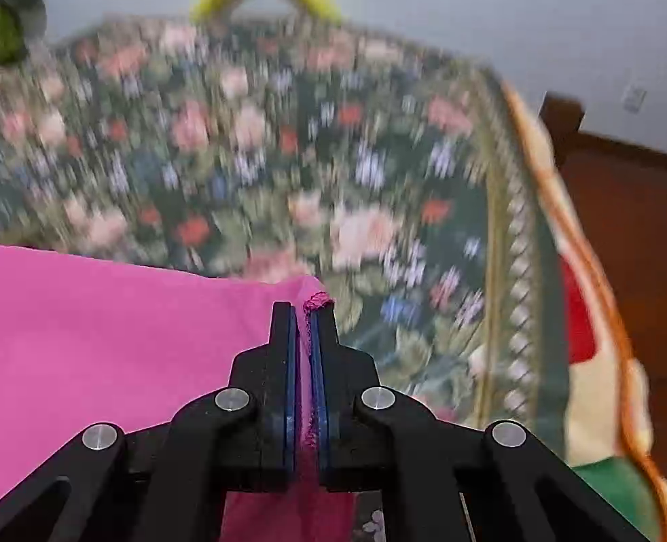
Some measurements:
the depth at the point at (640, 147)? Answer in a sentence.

The estimated depth of the point at (640, 147) from the camera is 125.9cm.

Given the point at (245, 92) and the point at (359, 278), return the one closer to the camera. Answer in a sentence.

Measured from the camera, the closer of the point at (245, 92) and the point at (359, 278) is the point at (359, 278).

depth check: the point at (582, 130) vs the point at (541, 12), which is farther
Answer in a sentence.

Looking at the point at (582, 130) and the point at (541, 12), the one further back is the point at (582, 130).

